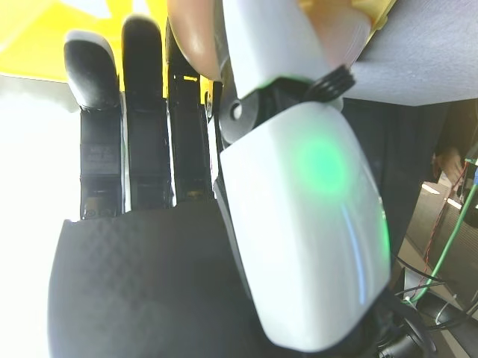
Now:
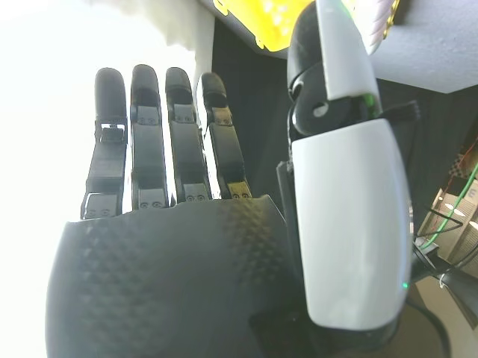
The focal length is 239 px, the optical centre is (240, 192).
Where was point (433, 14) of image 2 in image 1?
[400, 52]
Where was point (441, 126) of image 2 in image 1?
[410, 131]
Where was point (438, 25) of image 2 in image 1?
[405, 61]
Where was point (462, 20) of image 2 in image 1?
[438, 57]
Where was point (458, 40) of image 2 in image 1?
[431, 73]
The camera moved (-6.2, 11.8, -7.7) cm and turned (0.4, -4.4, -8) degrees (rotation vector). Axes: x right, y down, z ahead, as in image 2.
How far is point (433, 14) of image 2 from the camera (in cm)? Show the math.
In image 1: (400, 52)
Lens distortion: too large to triangulate
Depth ≈ 27.7 cm
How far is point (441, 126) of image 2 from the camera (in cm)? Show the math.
In image 1: (410, 131)
Lens distortion: too large to triangulate
Depth ≈ 77.8 cm
